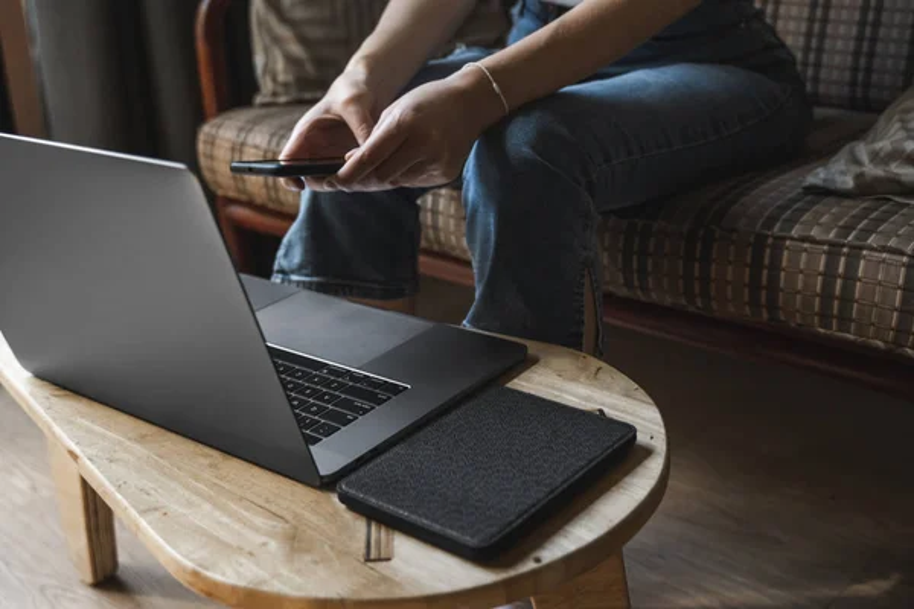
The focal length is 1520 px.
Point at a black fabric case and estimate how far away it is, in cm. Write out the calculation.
Location: (486, 472)
Opposite edges: (352, 509), (632, 427)
Span in the image = √((632 − 352)² + (509 − 427)²) = 292 px
Actual span ≈ 18.4 cm
Distance = focal length × actual span / span in the image = 1520 × 18.4 / 292 = 95.8 cm
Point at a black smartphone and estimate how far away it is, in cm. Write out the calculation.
Location: (290, 168)
Opposite edges: (232, 169), (345, 163)
Span in the image = √((345 − 232)² + (169 − 163)²) = 113 px
Actual span ≈ 8.8 cm
Distance = focal length × actual span / span in the image = 1520 × 8.8 / 113 = 118.4 cm
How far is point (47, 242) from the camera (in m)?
1.016
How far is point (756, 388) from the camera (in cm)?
171.0
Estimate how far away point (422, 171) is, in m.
1.199
